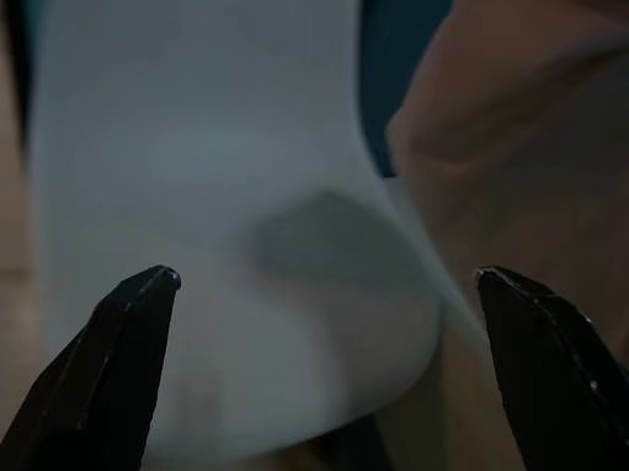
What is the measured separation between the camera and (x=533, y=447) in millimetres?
87

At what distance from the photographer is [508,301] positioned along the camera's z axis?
0.099m

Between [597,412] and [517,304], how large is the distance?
27 millimetres

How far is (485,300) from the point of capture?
111 mm

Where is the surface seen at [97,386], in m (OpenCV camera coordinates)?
(-0.031, 0.022, 0.071)

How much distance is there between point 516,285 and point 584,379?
0.99 inches

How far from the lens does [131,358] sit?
0.083 metres

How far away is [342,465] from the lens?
2.676ft

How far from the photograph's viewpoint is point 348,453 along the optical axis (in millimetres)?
790

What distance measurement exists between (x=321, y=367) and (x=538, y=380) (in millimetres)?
453

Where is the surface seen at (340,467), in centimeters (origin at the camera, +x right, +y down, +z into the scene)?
(4.1, 37.9, 82.3)

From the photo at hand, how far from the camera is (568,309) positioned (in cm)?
9.1

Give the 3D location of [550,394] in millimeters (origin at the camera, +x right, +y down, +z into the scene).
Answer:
(38, 26, 83)

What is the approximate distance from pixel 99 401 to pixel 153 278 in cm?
3.3

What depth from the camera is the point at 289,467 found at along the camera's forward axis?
2.839ft

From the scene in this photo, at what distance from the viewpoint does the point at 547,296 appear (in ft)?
0.309
